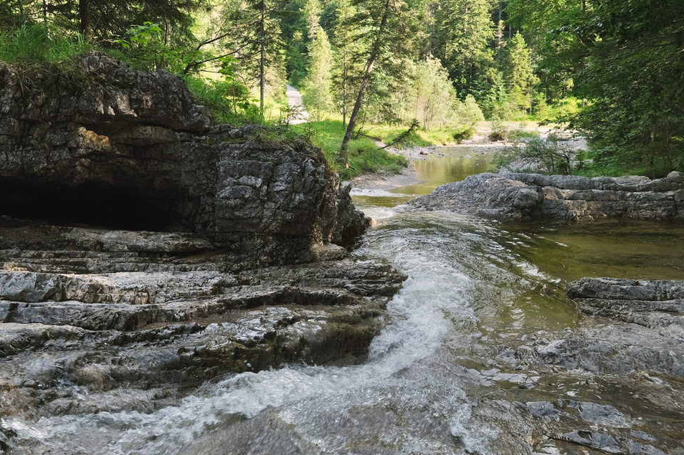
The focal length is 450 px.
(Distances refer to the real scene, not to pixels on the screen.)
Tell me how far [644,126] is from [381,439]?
15147 millimetres

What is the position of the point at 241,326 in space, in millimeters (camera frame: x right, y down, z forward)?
(-1212, 1140, 5113)

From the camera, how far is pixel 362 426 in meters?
4.36

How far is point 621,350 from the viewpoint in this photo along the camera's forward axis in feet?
20.6

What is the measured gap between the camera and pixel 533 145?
87.2 ft

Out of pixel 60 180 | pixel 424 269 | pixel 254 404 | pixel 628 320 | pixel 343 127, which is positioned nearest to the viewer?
pixel 254 404

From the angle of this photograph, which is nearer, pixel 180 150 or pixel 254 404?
pixel 254 404

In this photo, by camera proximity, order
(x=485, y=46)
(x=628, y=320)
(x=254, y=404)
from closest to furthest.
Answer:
(x=254, y=404), (x=628, y=320), (x=485, y=46)

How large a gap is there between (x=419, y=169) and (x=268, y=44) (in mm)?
15167

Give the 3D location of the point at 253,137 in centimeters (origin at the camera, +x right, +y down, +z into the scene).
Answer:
(-163, -161, 773)

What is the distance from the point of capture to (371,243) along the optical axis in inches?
456

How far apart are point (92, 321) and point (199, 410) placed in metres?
1.49

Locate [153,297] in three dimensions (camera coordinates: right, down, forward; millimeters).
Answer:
(-2333, 858, 5182)

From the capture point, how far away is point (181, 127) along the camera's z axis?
7199mm

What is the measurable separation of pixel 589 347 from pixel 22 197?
852cm

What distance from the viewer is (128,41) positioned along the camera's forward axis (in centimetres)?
860

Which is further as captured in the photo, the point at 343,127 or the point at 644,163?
the point at 343,127

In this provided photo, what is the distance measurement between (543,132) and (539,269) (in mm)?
52111

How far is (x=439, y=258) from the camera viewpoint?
1079 centimetres

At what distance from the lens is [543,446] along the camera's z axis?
427 centimetres

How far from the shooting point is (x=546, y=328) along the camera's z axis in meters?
7.34

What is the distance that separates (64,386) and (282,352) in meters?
2.29

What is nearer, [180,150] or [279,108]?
[180,150]
